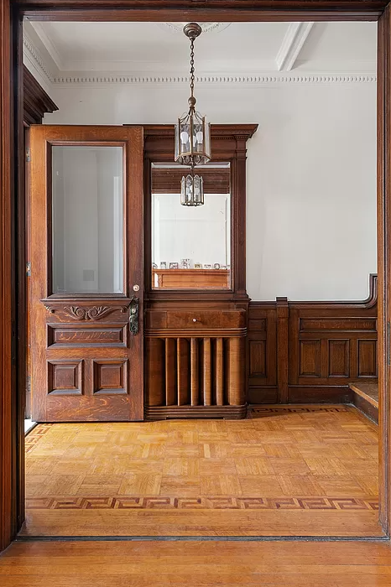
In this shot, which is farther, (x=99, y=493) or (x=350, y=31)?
(x=350, y=31)

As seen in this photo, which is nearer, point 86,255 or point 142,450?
point 142,450

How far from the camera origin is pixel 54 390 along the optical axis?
3559mm

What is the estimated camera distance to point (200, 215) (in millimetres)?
3956

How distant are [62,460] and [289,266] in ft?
7.48

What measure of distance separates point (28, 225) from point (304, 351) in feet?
7.82

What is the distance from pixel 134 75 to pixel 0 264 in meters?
2.67

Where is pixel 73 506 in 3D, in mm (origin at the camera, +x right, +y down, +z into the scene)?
(-547, 951, 2205)

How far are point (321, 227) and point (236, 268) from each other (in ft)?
2.59

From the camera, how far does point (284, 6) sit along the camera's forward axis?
6.22 ft

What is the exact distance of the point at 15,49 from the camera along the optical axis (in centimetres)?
193

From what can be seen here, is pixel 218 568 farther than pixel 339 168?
No

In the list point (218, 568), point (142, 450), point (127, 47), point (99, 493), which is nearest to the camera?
point (218, 568)

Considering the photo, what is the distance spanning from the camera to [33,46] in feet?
11.2

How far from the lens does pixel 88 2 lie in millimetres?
1889

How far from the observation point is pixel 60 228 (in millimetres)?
3623

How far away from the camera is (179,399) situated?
11.9 ft

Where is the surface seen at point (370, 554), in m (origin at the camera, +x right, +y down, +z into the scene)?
(0.64, 0.95, 1.80)

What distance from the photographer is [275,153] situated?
3.95 m

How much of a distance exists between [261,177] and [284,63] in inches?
35.2

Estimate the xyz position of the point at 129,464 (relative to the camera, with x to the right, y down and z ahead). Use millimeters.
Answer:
(-365, 950, 2721)

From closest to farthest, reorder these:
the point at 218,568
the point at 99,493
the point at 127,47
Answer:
the point at 218,568 < the point at 99,493 < the point at 127,47

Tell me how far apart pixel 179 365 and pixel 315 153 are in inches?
80.5
